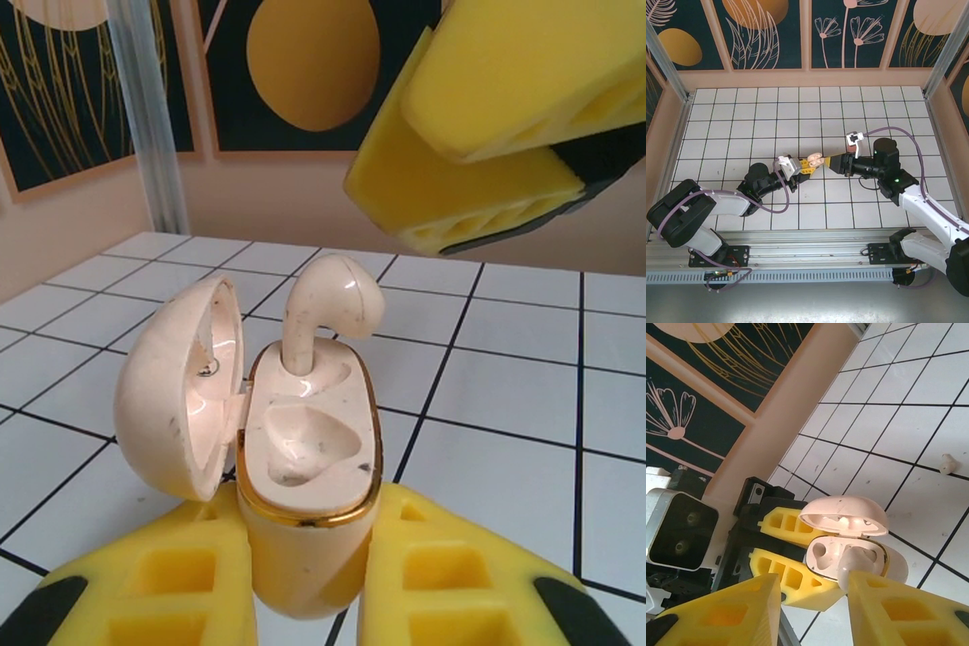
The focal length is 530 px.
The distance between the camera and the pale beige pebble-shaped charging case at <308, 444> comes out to 86 millimetres.
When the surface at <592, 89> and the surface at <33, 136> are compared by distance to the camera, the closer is the surface at <592, 89>.
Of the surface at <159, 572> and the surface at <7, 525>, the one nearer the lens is the surface at <159, 572>.
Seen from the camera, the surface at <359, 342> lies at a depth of 476 millimetres.
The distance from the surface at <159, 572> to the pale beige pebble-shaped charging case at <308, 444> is 30 millimetres.
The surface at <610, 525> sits 293 millimetres from the camera.
